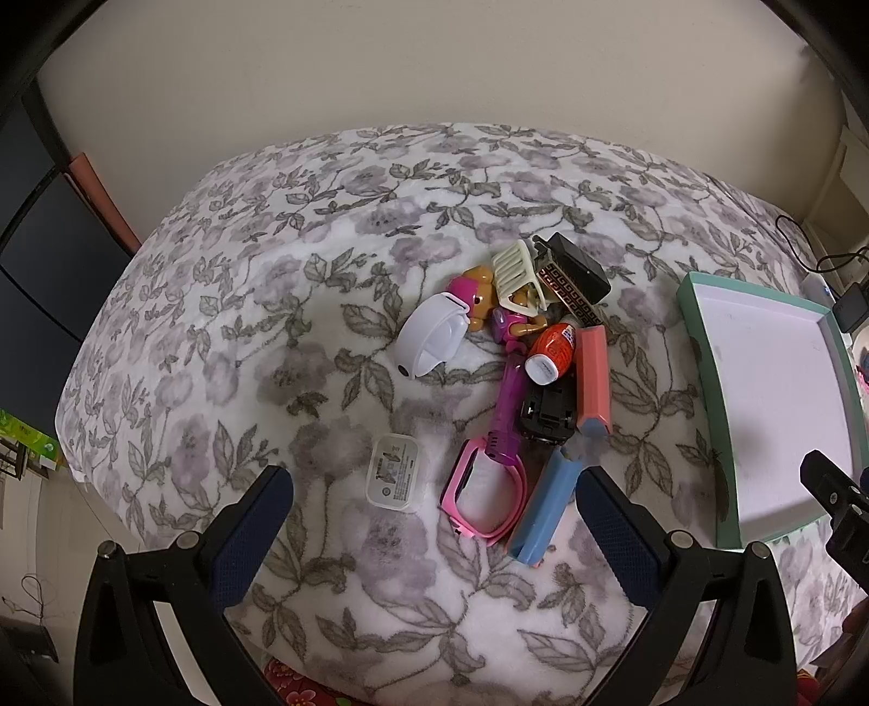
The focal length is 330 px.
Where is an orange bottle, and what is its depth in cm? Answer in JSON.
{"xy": [553, 352], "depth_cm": 19.3}
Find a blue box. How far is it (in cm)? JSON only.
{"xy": [546, 502], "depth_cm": 16.0}
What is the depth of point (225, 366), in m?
0.272
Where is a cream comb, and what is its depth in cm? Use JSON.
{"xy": [516, 269], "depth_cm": 21.6}
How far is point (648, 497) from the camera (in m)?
0.181
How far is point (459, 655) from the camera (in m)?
0.152
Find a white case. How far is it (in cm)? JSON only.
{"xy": [395, 472], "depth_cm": 17.4}
